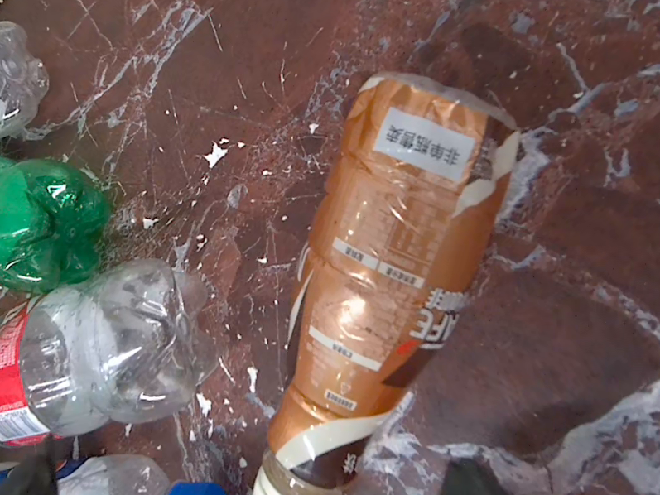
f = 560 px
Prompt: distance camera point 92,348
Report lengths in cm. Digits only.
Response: 21.5

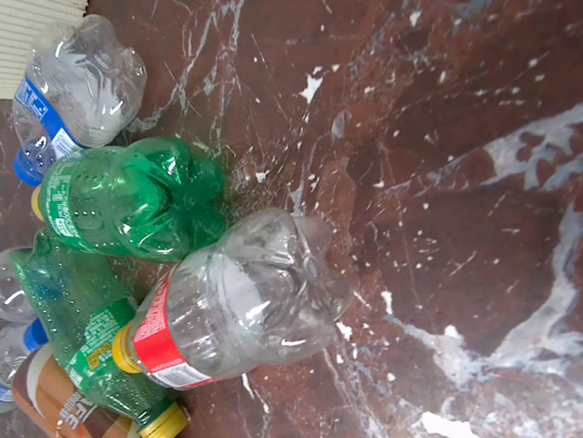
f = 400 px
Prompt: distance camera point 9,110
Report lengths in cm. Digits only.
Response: 39.5

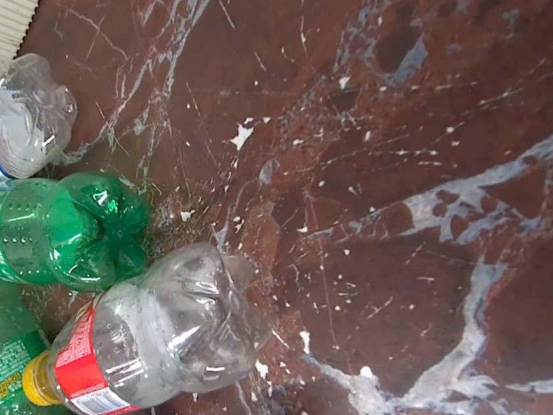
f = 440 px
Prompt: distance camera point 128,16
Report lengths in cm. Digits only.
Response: 26.5

